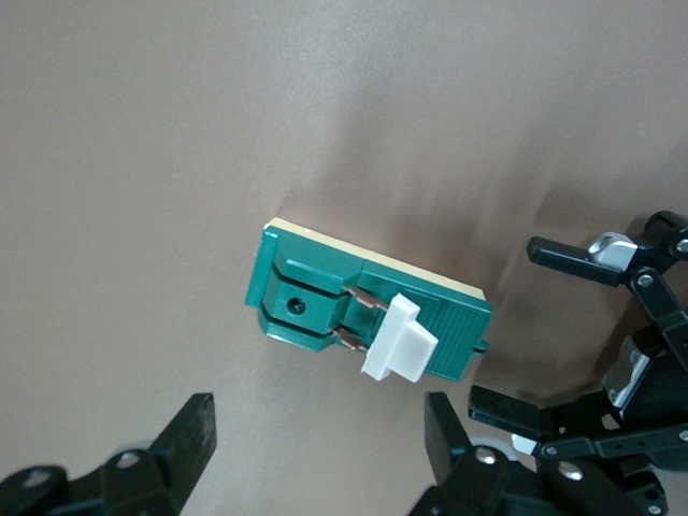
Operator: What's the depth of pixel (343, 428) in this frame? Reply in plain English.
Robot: The range from the camera to pixel (343, 428) is 261 mm.
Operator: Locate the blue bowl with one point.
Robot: No blue bowl in view, so I can't say.
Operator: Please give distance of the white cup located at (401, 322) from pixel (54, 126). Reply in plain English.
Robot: This photo doesn't show any white cup.
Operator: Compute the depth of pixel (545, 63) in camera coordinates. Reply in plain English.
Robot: Relative to the camera, pixel (545, 63) sits at a depth of 184 mm.
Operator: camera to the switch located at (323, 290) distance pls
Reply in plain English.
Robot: In camera coordinates, the switch located at (323, 290) has a depth of 185 mm.
